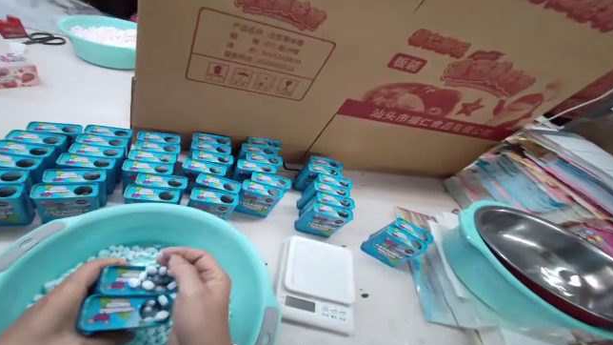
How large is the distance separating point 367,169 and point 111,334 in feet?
2.48

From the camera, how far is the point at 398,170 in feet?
3.08

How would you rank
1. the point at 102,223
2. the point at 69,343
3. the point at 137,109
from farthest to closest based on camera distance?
the point at 137,109, the point at 102,223, the point at 69,343

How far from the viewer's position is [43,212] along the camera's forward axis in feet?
1.31

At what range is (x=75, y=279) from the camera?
0.25 meters

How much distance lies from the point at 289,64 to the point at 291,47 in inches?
1.52

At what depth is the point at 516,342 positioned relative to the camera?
1.885 feet

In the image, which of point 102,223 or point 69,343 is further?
point 102,223

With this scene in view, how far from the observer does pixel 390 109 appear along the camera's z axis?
694mm

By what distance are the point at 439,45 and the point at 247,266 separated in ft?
1.95

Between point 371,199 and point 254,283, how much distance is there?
49.7 centimetres

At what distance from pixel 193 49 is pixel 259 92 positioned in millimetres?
157

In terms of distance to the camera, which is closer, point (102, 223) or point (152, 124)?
point (102, 223)

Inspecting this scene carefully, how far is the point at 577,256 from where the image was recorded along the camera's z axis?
66.6 centimetres

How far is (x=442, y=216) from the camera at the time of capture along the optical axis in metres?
0.79

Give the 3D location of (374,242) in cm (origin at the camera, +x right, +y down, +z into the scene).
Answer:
(13.1, 18.3, 63.4)

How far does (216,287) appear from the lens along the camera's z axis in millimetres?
294

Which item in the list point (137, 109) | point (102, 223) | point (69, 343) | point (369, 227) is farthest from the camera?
point (369, 227)

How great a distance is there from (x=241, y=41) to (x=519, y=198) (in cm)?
84.3

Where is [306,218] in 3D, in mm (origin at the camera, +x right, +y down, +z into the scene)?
(-5, 121, 609)

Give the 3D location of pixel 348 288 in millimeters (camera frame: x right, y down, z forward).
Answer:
(67, 260, 538)

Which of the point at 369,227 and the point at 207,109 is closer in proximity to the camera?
the point at 207,109

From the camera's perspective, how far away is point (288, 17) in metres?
0.45
